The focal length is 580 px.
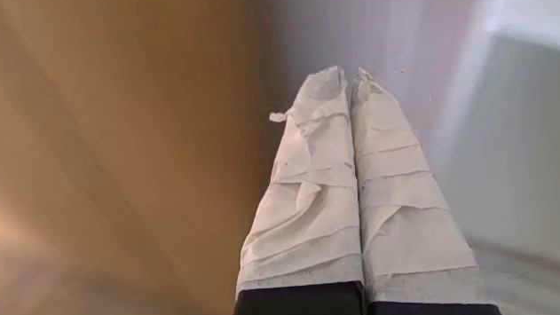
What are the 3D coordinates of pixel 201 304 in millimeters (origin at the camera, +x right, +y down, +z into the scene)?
(-114, 214, 863)

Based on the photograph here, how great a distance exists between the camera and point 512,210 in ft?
2.90

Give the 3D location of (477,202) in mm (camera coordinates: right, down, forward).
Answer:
(305, 69, 891)

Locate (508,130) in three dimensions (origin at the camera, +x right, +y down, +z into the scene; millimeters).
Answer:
(376, -44, 946)

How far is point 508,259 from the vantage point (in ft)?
2.80

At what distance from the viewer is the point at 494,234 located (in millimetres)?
869

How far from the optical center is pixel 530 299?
826mm

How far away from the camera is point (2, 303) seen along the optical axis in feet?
3.08

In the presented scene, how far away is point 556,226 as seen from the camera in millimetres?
867

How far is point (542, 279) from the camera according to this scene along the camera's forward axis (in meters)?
0.84

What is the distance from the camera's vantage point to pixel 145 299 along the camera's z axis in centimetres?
92.3

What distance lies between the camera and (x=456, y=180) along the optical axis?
35.71 inches
